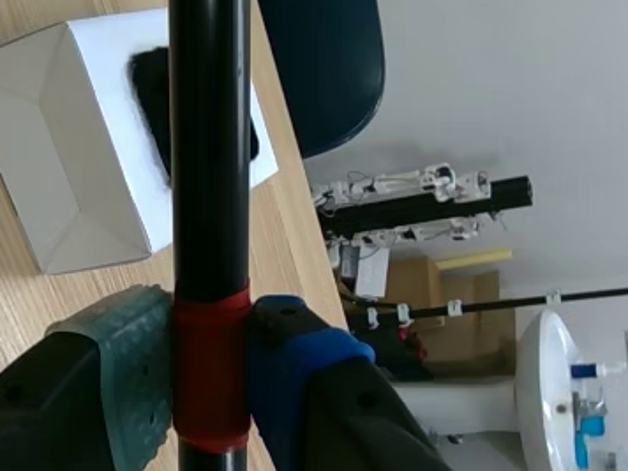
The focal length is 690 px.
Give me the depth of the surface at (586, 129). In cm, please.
around 180.0 cm
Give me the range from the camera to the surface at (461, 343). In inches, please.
around 94.2 in
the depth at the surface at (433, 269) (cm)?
around 234.4 cm
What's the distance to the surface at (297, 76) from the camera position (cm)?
around 68.2 cm
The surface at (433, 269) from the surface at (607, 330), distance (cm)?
around 62.3 cm
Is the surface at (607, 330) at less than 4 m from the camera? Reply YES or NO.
YES
